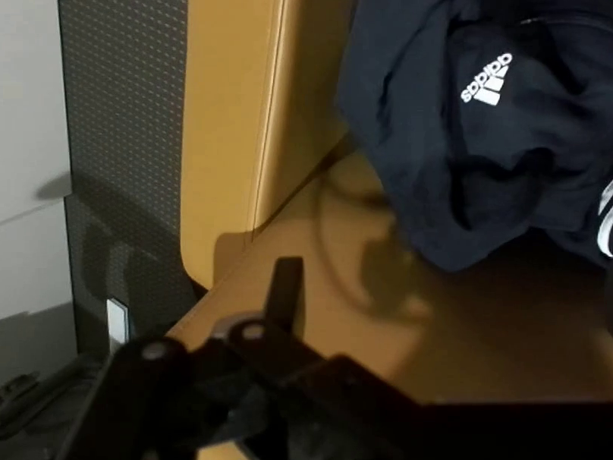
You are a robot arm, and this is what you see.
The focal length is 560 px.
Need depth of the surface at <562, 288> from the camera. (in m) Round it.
0.43 meters
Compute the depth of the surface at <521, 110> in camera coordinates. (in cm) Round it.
29 centimeters
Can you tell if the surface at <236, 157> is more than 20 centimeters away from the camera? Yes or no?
yes
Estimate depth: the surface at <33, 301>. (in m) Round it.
2.20 meters
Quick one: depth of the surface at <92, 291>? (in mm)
2205 millimeters
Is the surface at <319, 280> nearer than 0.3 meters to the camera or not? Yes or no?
no
